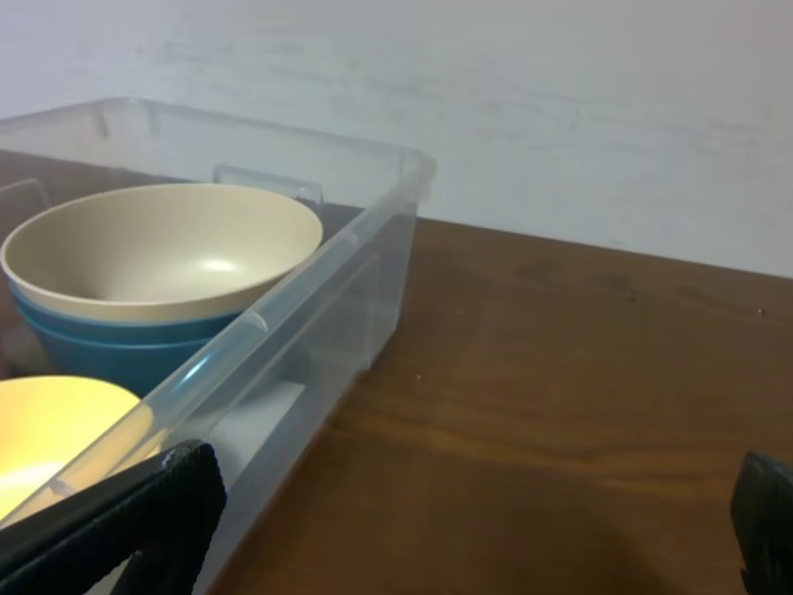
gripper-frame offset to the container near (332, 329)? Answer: 2.9 inches to the left, 2.6 inches down, 7.2 inches forward
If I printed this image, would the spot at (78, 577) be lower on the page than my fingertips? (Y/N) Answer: Y
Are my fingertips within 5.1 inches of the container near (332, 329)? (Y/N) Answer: N
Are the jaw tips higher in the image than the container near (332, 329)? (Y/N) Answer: N
